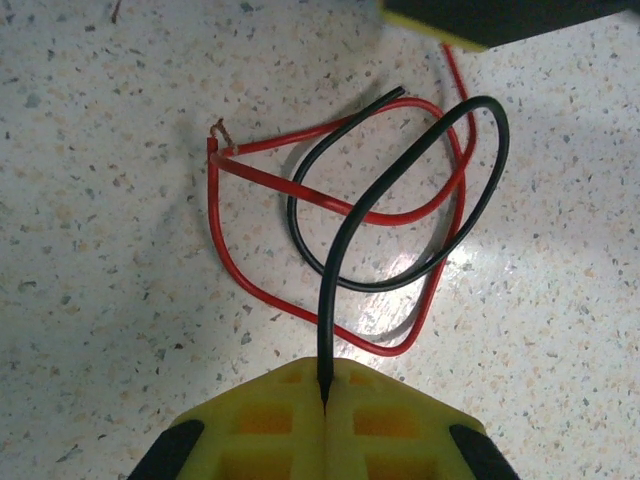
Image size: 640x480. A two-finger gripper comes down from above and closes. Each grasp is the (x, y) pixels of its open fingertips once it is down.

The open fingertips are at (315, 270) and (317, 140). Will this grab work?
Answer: Yes

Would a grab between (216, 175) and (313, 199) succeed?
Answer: No

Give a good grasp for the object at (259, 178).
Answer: [[252, 227], [290, 150]]

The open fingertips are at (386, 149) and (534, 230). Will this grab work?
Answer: No

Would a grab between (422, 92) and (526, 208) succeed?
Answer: No

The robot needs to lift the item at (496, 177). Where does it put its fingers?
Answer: [[429, 299], [512, 109]]

